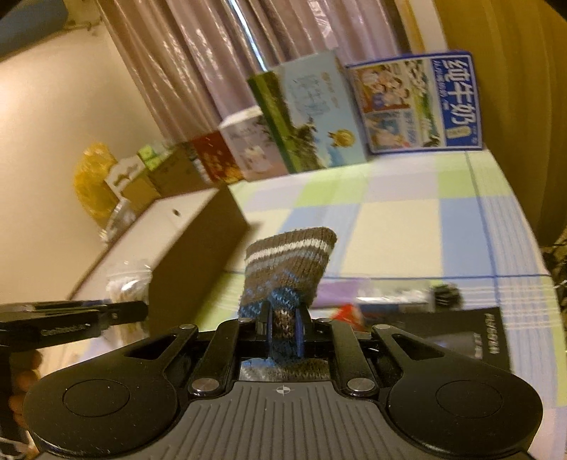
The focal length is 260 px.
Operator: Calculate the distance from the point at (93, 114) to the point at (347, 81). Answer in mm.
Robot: 1778 millimetres or so.
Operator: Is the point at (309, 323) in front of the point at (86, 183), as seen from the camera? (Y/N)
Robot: Y
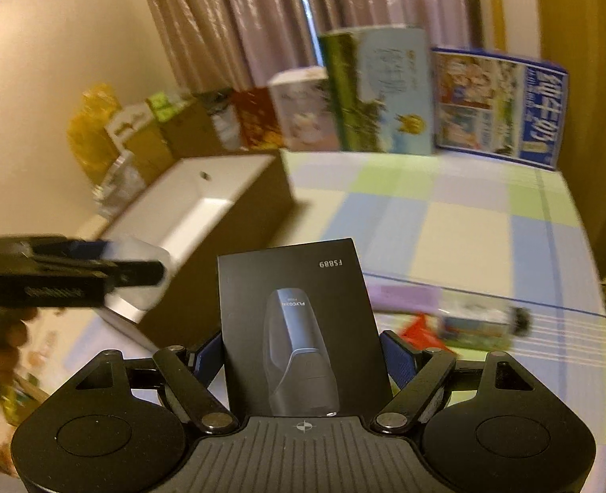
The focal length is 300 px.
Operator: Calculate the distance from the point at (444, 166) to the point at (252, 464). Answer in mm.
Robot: 590 millimetres or so.
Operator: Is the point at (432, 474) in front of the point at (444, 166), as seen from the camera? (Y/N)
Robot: Y
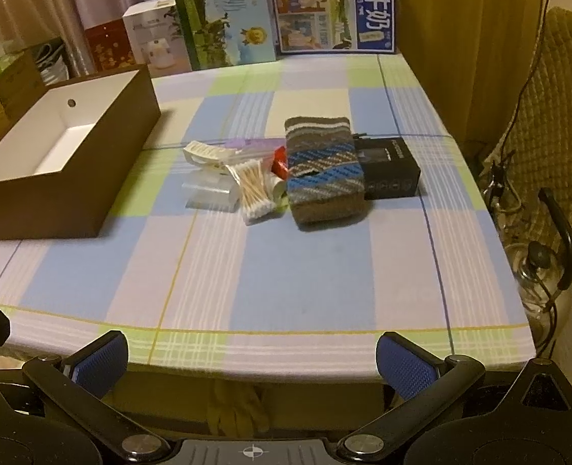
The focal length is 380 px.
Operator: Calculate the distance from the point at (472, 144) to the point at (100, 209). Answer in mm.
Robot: 1079 millimetres or so.
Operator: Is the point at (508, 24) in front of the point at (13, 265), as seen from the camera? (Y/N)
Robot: N
